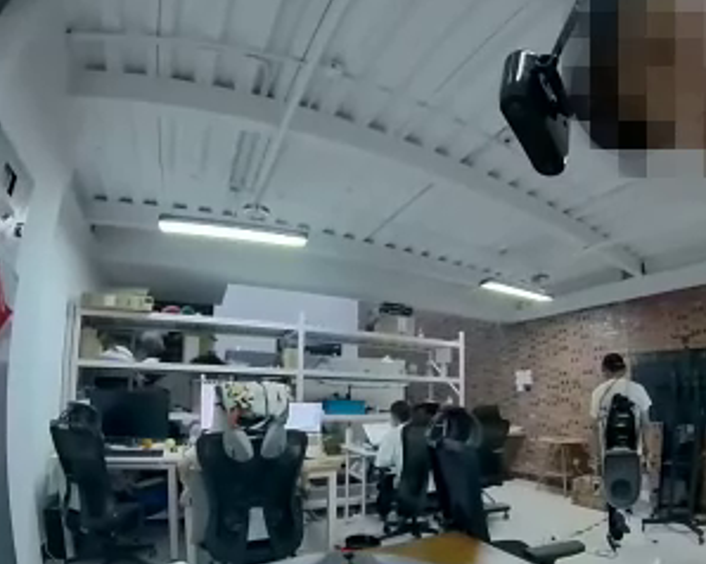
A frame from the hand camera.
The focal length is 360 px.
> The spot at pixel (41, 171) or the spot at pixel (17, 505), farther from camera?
The spot at pixel (41, 171).
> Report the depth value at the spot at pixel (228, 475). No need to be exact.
4 feet.
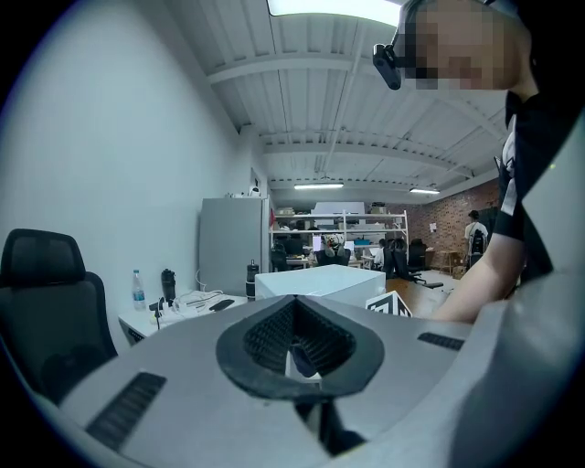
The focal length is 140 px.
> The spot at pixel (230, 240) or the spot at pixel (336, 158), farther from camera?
The spot at pixel (336, 158).
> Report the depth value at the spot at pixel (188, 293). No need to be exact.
3 feet.
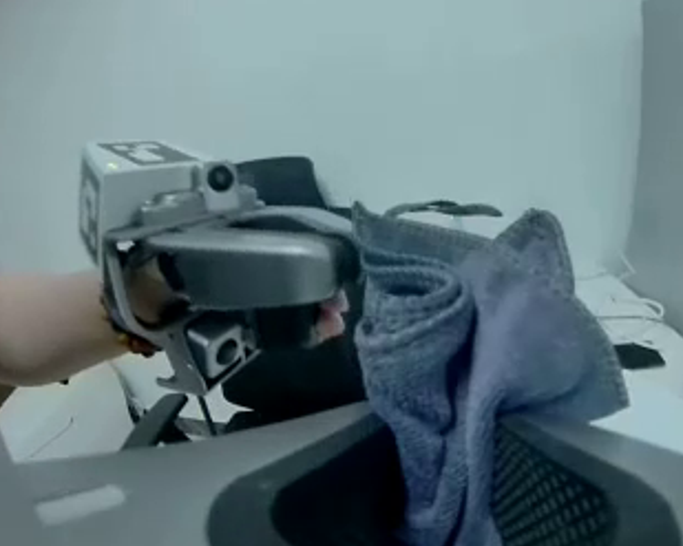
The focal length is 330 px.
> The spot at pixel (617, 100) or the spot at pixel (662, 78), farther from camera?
The spot at pixel (617, 100).
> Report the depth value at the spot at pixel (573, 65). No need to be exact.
2 feet.
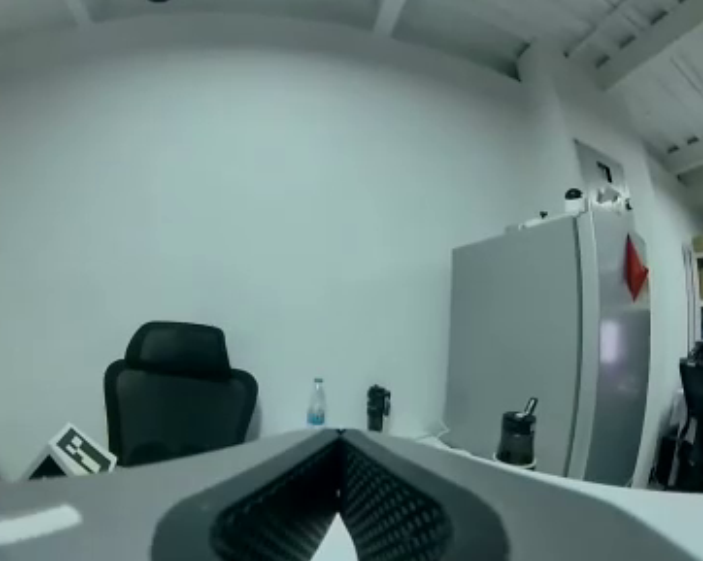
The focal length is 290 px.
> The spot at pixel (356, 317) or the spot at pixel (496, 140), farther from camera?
The spot at pixel (496, 140).
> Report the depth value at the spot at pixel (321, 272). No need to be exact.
4 feet.
